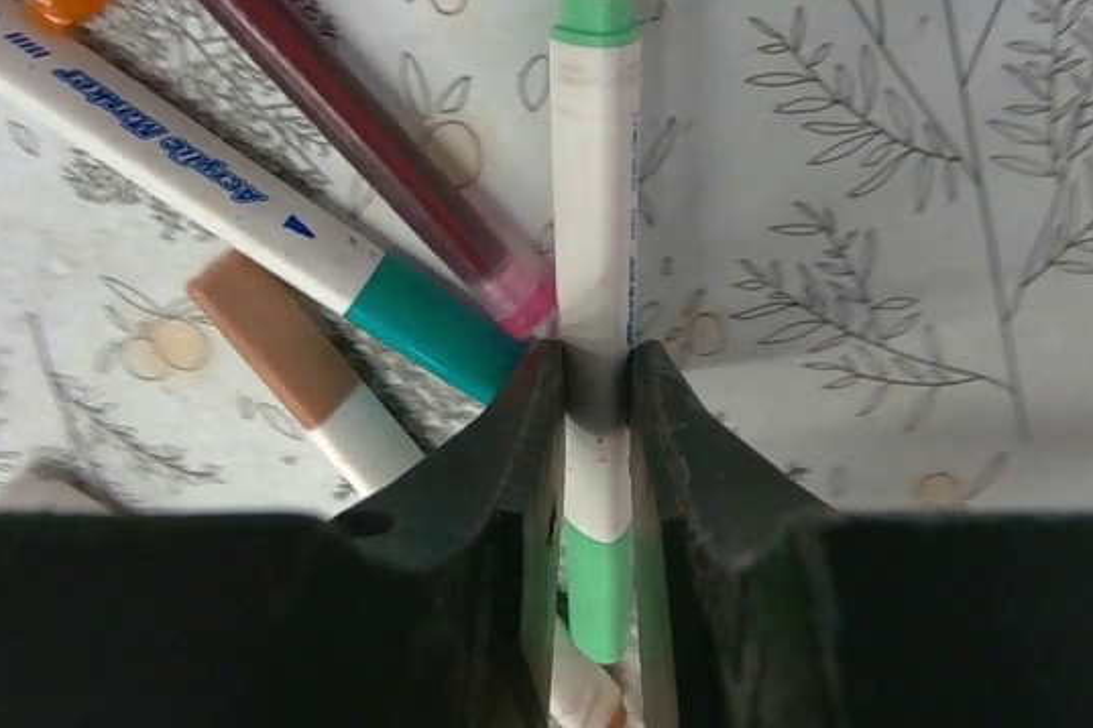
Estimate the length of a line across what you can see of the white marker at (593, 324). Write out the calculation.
Real span ≈ 1.2 cm
Edges: (560, 324), (634, 324)
Span in the image = 634 - 560 = 74 px
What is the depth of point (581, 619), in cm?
16.7
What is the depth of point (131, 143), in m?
0.129
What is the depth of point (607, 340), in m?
0.137
